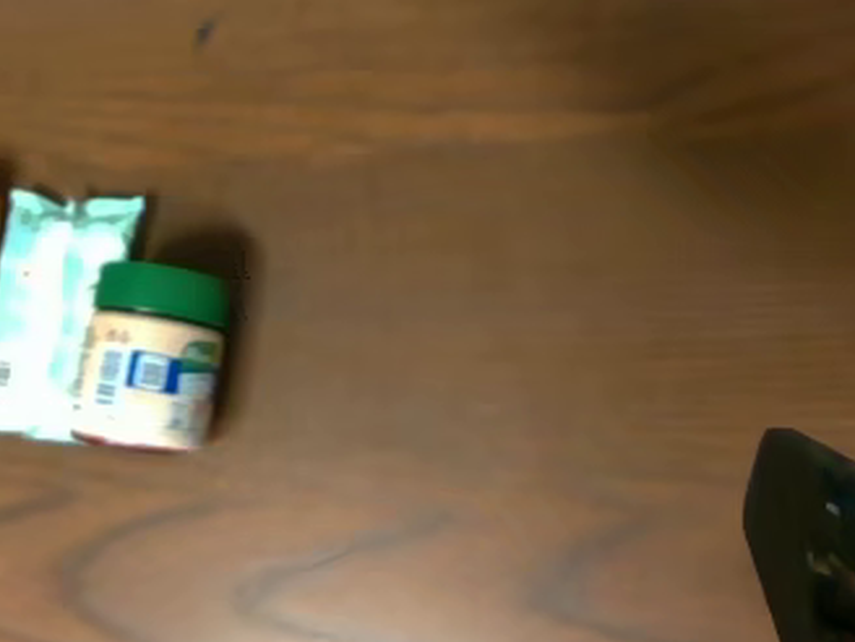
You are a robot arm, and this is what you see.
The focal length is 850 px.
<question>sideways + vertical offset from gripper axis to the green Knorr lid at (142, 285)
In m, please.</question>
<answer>Aligning the claw with the green Knorr lid at (142, 285) in gripper coordinates takes 0.078 m to the left and 0.128 m down.</answer>
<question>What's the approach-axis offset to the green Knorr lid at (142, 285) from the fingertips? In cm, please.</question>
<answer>The gripper's remaining advance to be level with the green Knorr lid at (142, 285) is 27.0 cm.</answer>
